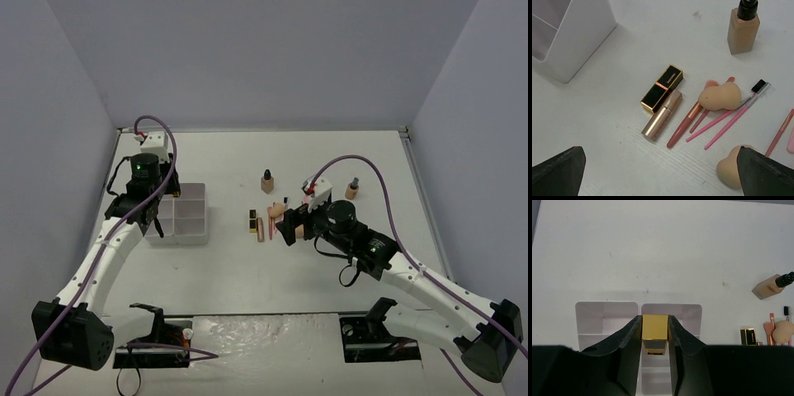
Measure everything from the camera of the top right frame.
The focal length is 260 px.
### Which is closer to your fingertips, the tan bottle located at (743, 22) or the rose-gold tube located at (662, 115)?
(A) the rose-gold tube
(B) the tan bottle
(A)

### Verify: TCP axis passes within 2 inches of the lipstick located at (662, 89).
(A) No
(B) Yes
(A)

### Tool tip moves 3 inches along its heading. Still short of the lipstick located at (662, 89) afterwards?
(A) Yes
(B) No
(A)

